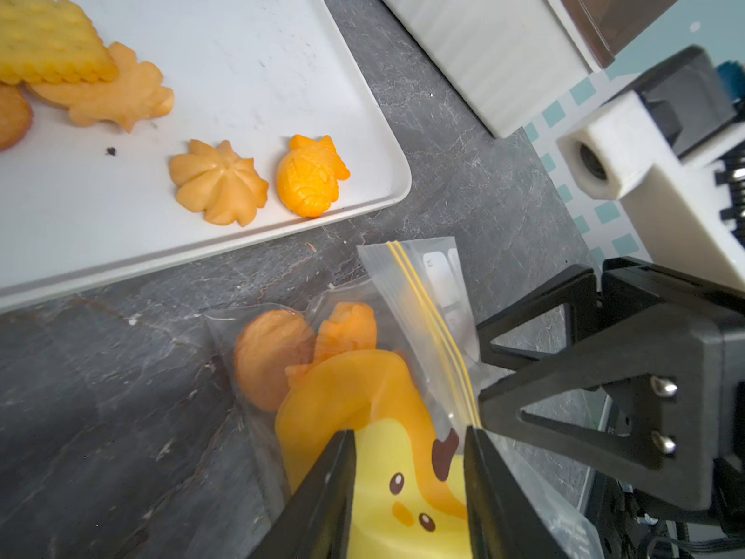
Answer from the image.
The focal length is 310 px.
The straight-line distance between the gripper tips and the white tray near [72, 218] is one hundred forty-six millimetres.
